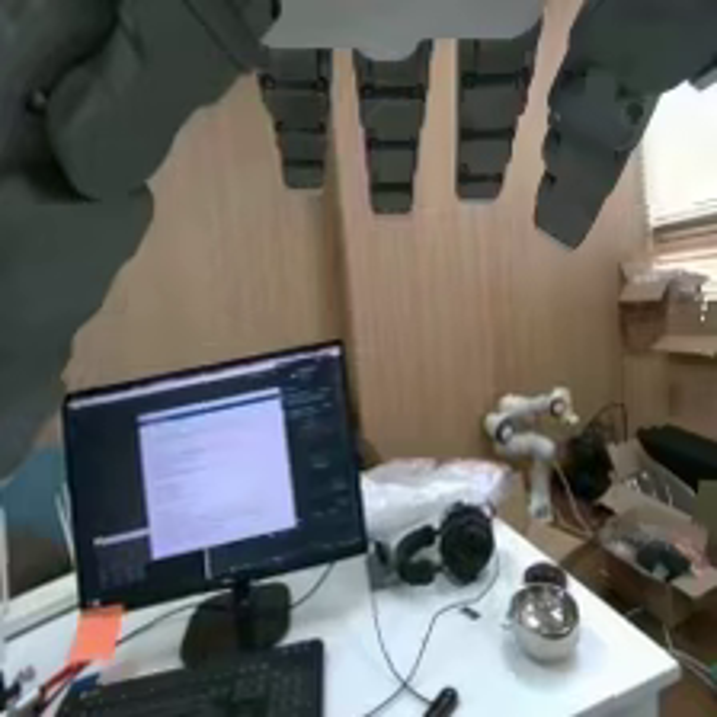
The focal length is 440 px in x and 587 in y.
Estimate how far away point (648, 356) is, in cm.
296.4
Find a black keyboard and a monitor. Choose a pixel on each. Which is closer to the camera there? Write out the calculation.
Black keyboard: at (286, 680), depth ≈ 70.9 cm
Monitor: at (228, 475), depth ≈ 84.9 cm
Depths: 70.9 < 84.9
Closer to the camera: black keyboard
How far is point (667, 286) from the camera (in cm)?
284.5
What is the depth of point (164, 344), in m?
2.41
